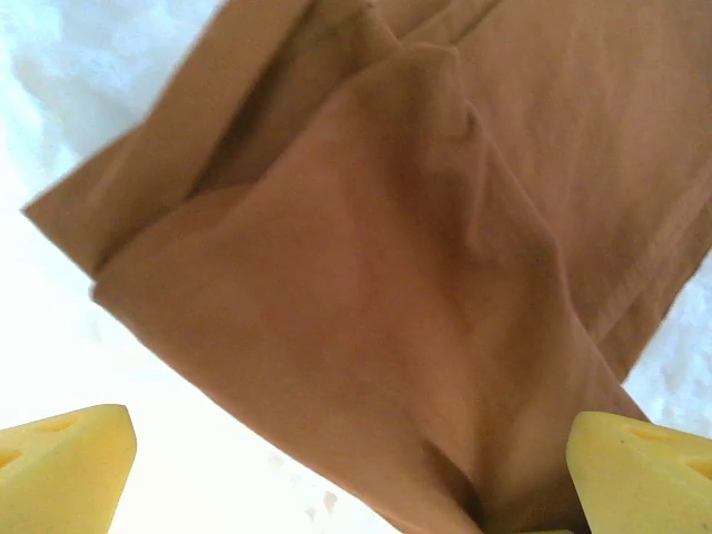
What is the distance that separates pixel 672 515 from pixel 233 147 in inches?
6.13

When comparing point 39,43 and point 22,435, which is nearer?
point 22,435

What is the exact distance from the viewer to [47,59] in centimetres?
15.6

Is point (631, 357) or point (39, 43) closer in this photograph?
point (39, 43)

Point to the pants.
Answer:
[424,256]

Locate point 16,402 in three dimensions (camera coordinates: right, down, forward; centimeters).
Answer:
(-12.0, 4.7, 15.5)

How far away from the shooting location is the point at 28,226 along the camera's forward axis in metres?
0.155

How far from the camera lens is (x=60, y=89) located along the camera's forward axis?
0.158m

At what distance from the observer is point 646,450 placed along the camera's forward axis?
0.239ft

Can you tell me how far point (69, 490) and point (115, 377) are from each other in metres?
0.104

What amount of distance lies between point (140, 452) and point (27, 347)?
58mm

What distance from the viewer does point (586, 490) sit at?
0.290 feet

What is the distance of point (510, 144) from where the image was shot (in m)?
0.238

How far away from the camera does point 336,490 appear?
212mm

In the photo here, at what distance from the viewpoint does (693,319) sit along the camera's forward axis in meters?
0.343

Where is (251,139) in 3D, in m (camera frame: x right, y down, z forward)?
(-0.036, -0.049, 0.164)

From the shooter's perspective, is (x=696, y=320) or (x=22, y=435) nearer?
(x=22, y=435)

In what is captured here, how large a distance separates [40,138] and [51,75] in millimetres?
23
